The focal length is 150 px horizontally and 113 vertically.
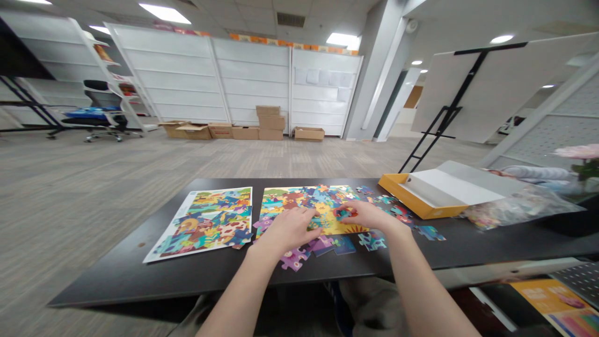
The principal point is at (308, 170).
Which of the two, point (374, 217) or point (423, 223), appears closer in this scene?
point (374, 217)

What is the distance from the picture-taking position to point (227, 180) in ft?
4.97

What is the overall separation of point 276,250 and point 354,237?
19.8 cm

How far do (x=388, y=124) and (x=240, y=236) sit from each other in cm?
361.3

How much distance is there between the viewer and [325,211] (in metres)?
0.41

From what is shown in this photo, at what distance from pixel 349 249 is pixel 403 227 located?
5.16 inches

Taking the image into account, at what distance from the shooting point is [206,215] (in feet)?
1.23

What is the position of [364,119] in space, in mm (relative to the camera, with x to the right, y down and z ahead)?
(1074, -1315, 2803)

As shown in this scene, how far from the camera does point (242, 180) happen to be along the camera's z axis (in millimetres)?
1570

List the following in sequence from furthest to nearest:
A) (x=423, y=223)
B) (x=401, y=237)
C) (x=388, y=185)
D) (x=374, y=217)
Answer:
(x=388, y=185), (x=423, y=223), (x=374, y=217), (x=401, y=237)

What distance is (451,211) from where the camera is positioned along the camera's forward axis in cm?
40.7

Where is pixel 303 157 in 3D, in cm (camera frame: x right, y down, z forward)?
(-8.0, -25.0, 207.8)

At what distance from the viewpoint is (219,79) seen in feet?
7.02

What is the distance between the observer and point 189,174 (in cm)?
152.4

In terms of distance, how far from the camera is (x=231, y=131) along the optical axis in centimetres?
266.2

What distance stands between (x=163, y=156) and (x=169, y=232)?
2.30 metres

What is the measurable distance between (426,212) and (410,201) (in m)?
0.06

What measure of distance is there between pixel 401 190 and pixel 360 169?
1.49m

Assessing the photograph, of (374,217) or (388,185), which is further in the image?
(388,185)

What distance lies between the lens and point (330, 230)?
35.5cm

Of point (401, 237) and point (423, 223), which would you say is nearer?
point (401, 237)

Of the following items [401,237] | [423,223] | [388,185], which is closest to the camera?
[401,237]

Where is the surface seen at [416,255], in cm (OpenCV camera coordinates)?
(18.1, 18.8, 24.3)
